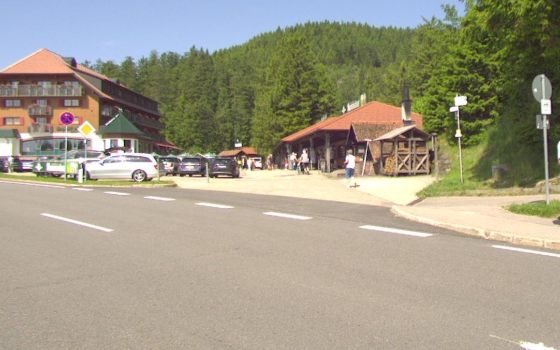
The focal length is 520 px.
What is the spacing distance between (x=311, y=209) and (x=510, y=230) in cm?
558

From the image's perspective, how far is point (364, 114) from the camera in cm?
4096

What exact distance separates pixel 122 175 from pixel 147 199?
11843mm

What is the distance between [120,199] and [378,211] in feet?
27.2

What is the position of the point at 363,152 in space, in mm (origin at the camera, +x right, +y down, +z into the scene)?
(6358, -1623, 38609)

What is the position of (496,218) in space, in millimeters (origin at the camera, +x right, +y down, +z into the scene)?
(4187, 837, 9589)

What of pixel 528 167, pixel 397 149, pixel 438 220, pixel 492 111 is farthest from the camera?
pixel 397 149

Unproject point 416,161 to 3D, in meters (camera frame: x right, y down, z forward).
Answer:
(7.93, -0.75, 29.17)

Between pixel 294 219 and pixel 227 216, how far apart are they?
66.1 inches

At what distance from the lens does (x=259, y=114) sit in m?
79.5

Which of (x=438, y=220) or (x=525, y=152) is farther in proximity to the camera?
(x=525, y=152)

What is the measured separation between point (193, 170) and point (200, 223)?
2749 centimetres

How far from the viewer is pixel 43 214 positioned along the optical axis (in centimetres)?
1298

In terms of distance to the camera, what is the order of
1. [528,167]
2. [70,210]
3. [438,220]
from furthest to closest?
1. [528,167]
2. [70,210]
3. [438,220]

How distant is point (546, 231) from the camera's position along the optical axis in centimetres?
793

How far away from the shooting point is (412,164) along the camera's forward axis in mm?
29212

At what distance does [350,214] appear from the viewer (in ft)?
38.4

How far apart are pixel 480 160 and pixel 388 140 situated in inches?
353

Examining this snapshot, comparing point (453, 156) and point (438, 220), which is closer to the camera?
point (438, 220)

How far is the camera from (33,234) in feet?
32.4

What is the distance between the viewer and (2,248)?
28.3 feet

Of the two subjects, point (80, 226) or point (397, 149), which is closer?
point (80, 226)

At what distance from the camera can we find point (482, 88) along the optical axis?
25.4m
